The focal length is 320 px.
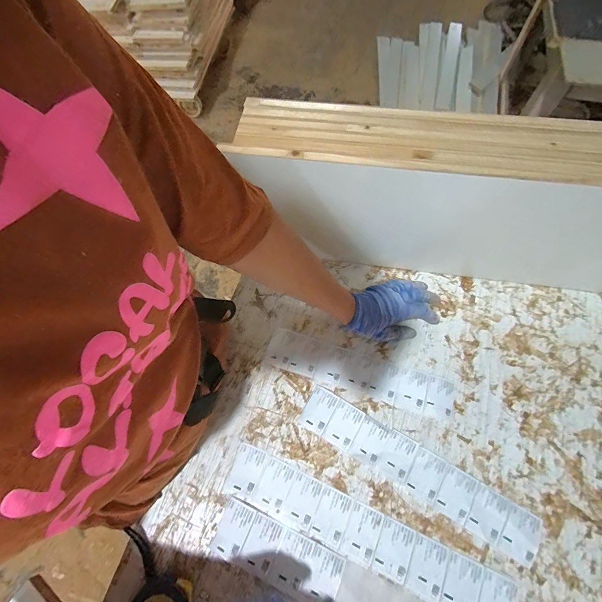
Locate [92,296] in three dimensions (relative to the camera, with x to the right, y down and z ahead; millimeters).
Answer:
(-115, -2, 176)

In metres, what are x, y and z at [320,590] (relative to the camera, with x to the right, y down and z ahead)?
(0.023, 0.344, 0.379)

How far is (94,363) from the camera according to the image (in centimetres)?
18.3

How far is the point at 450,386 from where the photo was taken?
46.9cm

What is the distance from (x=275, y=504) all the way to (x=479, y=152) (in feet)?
1.65

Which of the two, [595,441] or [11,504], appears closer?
[11,504]

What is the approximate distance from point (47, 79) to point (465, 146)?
39.0 cm

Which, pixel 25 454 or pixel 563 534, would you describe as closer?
pixel 25 454

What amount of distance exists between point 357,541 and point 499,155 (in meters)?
0.50

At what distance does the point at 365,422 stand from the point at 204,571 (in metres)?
0.27

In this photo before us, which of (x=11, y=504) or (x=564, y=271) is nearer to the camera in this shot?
(x=11, y=504)

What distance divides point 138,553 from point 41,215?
1.437ft

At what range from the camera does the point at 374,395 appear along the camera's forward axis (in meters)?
0.47

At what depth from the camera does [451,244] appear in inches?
19.18

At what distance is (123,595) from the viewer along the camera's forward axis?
374mm

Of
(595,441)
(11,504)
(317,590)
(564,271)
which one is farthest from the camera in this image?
(564,271)

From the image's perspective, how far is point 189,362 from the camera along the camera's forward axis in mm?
330

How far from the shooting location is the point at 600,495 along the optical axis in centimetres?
41.5

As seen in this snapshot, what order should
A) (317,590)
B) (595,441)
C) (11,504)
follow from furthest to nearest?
(595,441)
(317,590)
(11,504)

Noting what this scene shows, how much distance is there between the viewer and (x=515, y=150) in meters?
0.37

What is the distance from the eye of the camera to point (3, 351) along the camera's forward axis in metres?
0.15

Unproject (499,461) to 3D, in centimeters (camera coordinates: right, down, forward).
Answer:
(26.9, 21.7, 43.1)

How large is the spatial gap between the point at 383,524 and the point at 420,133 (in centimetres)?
48.8
